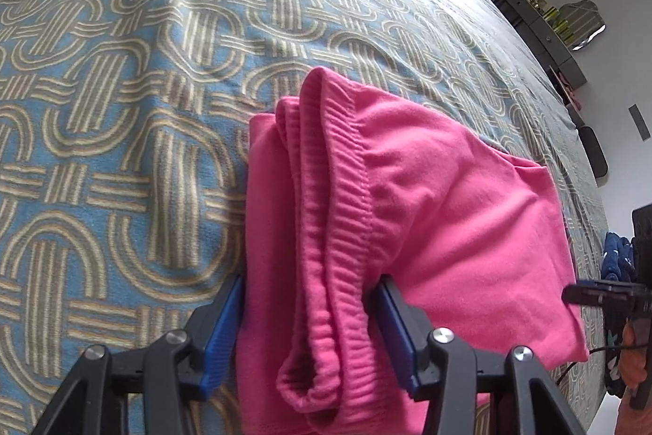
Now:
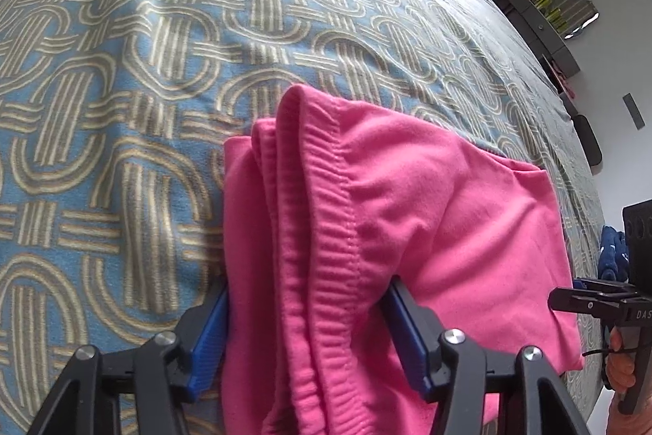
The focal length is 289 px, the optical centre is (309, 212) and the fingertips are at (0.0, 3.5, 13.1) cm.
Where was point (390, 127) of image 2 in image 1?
[399, 110]
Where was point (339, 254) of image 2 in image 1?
[355, 208]
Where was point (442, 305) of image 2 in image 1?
[448, 274]
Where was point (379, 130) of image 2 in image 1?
[390, 112]
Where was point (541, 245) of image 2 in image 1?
[541, 234]
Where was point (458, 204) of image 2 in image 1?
[461, 186]
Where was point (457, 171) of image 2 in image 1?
[461, 154]
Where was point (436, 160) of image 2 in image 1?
[441, 142]
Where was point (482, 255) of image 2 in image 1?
[485, 235]
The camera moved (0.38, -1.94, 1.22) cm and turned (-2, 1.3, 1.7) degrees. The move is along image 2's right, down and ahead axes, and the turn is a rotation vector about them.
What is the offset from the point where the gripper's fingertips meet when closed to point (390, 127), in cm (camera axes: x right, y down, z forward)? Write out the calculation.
Match in image 1: (399, 110)
Lens distortion: too large to triangulate
Estimated depth ≈ 12.4 cm
Right of the camera ≈ 3.7 cm
Down from the camera ≈ -3.9 cm
Offset = (right, down, depth) - fingertips = (3.7, -3.9, 12.4) - (0.0, 3.5, 13.1) = (3.7, -7.4, -0.7) cm
Would the fingertips close on that exact spot? no
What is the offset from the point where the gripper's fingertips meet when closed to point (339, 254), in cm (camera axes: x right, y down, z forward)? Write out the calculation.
Match in image 1: (355, 208)
Lens distortion: small
With the camera's turn undone = (355, 208) rotated by (2, -1.3, -1.7) degrees = (348, 197)
Parallax in y = 197 - 254 = -57 px
Pixels from centre = 197 - 212 = -15 px
Depth = (focal length · move down - pixels from centre · move ahead) / parallax = (289 · (-1.94) - (-15) · 1.22) / (-57) = (-560.66 - (-18.3)) / (-57) = -542.36 / (-57) = 9.5 cm
Right of the camera = (x - centre x) · depth / focal length = (339 - 309) · 9.5 / 289 = 1.0 cm
Down from the camera = (y - centre y) · depth / focal length = (254 - 212) · 9.5 / 289 = 1.4 cm
Offset = (right, down, depth) - fingertips = (1.0, 1.4, 9.5) - (0.0, 3.5, 13.1) = (1.0, -2.1, -3.6) cm
Would the fingertips close on that exact spot? no
